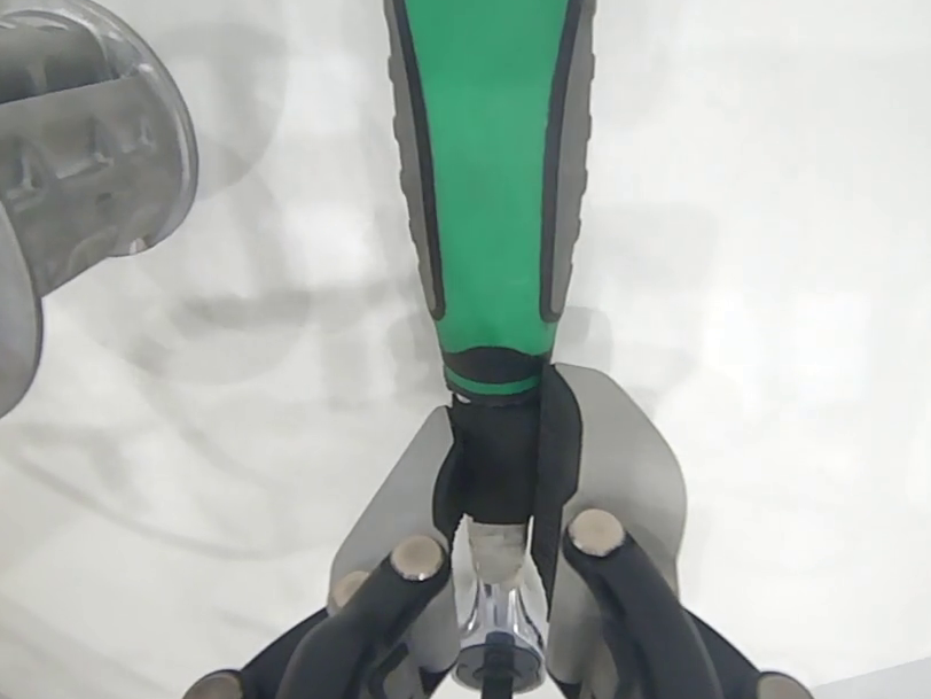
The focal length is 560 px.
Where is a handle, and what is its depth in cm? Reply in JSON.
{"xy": [487, 7], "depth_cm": 6.6}
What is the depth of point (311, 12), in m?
0.087
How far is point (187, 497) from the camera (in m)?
0.154
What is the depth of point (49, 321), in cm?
12.1
